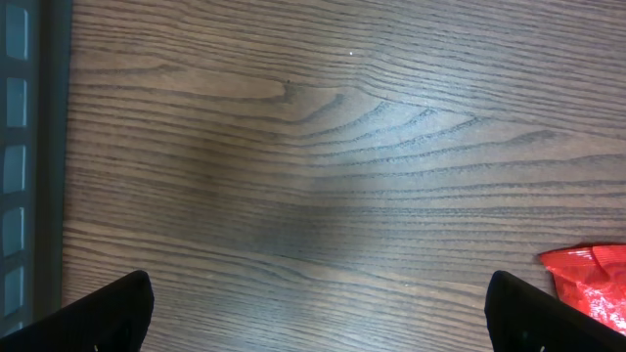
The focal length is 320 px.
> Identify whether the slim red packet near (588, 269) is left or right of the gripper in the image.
Right.
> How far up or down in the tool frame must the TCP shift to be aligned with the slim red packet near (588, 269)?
89 mm down.
